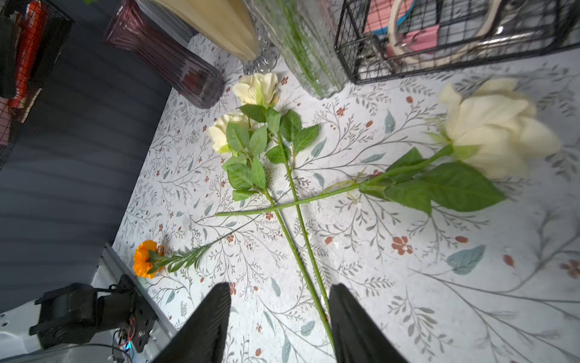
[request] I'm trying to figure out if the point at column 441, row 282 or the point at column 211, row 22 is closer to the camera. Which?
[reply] The point at column 441, row 282.
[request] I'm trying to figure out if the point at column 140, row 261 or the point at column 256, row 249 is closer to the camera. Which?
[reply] The point at column 256, row 249.
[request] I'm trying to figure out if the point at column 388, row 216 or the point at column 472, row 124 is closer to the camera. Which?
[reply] The point at column 472, row 124.
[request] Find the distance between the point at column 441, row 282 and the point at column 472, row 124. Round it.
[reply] Roughly 5 in.
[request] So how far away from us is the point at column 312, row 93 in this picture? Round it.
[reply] Roughly 12 in.
